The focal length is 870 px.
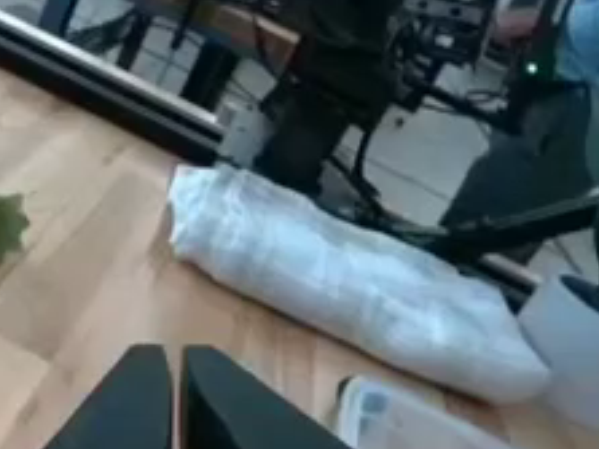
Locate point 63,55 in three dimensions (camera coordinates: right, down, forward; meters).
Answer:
(-0.222, -0.160, 0.795)

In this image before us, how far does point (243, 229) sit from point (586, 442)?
273mm

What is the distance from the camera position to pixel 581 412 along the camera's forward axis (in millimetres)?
652

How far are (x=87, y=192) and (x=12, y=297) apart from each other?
176mm

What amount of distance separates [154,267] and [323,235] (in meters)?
0.158

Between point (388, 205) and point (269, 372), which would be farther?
point (388, 205)

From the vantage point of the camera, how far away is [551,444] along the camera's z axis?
59.7 centimetres

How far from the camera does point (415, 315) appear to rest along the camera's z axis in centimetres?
59.7

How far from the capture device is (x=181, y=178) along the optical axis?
26.20 inches

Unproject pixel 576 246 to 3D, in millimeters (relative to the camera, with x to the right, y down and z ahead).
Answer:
(224, 18, 794)

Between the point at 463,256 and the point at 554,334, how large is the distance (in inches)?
5.81

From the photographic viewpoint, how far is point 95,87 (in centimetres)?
75.2

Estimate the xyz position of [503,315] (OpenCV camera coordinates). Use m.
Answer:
(0.143, 0.067, 0.678)

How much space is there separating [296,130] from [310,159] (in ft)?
0.089

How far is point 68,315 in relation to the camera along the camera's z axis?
1.435 feet

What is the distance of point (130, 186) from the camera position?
63.3cm

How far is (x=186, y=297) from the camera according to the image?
523 mm

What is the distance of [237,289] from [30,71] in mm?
318

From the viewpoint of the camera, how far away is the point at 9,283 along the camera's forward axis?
1.433ft
